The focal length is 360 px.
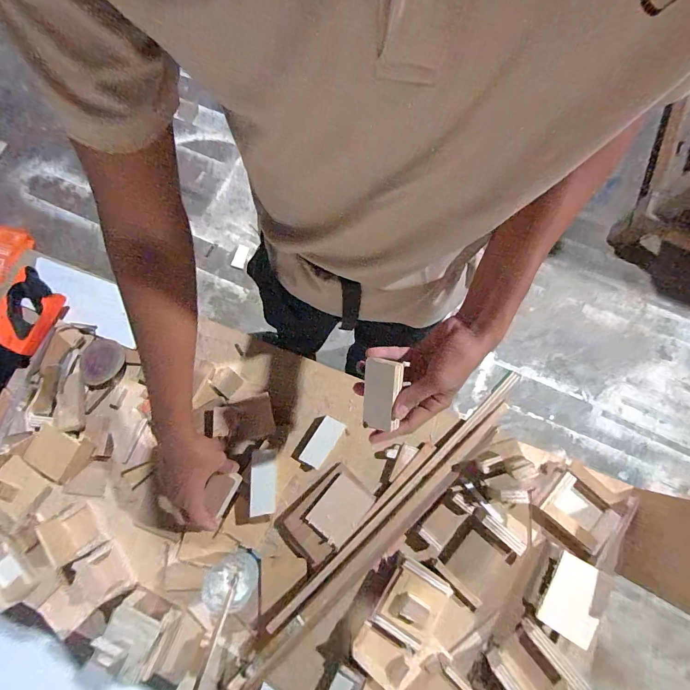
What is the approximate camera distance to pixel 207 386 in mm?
620

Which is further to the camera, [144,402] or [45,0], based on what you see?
[144,402]

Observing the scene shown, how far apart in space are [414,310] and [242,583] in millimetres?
465

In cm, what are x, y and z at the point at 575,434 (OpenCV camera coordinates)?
(87.7, 34.1, 136.0)

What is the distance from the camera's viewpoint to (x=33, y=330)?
2.078ft

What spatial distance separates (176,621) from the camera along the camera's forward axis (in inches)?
20.86

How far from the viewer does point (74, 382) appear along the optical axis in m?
0.628

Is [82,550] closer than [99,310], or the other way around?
[82,550]

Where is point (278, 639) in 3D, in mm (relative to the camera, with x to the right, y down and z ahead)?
(-95, 420, 510)

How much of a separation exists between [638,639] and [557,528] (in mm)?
1277

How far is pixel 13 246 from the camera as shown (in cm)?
148.5

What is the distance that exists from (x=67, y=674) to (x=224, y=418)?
874mm

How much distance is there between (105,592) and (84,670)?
20.99 inches

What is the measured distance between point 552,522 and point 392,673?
0.312 metres

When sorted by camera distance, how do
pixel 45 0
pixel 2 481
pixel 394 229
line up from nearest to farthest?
pixel 45 0 → pixel 394 229 → pixel 2 481

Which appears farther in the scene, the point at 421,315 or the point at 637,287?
the point at 637,287

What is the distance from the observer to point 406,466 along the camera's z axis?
576mm

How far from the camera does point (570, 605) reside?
0.472m

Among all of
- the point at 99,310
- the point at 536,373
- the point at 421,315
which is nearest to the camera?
the point at 421,315

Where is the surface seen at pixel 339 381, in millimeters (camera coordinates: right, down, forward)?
(-10, 63, 613)

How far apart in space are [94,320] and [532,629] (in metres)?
0.859

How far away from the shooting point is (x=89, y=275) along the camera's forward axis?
678mm

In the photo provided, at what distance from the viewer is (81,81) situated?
22.6 centimetres
